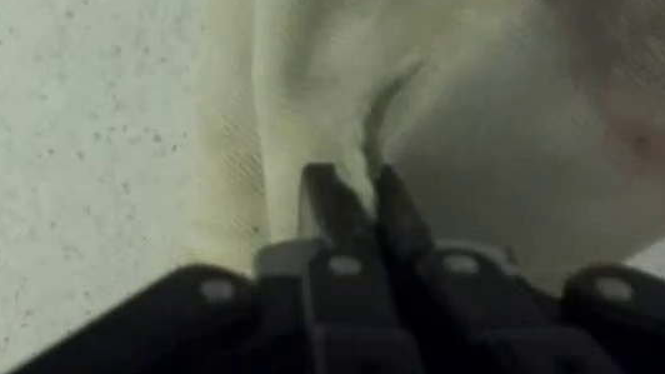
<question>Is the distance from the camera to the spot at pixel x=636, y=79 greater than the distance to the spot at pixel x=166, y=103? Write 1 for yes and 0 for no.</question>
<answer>0</answer>
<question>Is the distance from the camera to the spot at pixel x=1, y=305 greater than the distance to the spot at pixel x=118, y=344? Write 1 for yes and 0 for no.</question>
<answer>1</answer>
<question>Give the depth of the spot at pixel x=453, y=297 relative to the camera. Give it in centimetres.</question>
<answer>12.6</answer>
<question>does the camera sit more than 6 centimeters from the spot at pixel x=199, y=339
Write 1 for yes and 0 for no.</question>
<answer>1</answer>
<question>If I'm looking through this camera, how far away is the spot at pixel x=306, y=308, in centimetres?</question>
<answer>12.1</answer>
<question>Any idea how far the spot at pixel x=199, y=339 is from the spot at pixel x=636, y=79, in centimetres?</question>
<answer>16.5</answer>
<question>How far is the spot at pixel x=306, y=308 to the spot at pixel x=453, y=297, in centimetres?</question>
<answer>1.9</answer>
